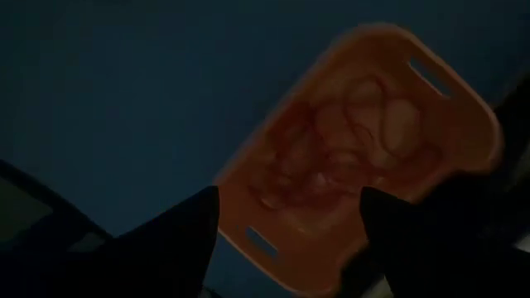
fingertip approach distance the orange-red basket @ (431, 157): 65 millimeters
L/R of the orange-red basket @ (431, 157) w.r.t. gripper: right
